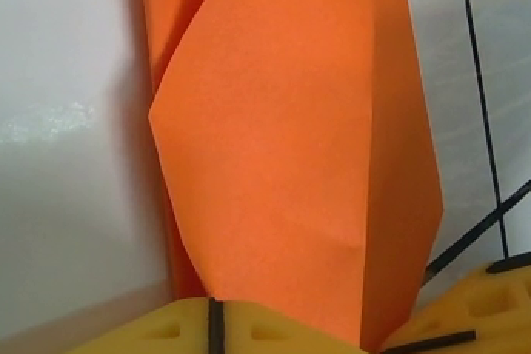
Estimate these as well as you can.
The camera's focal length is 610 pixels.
Prompt: How do I reposition the tool tip sideways and up or down so it's aimed at the orange paper seen at (288,91)?
A) right 1.2 cm, then up 2.9 cm B) right 1.2 cm, then down 2.9 cm
Response: A)

Prompt: What advance is still needed to bring the fingertips level with the orange paper seen at (288,91)?
A) 1.4 cm B) 2.5 cm
Response: B)

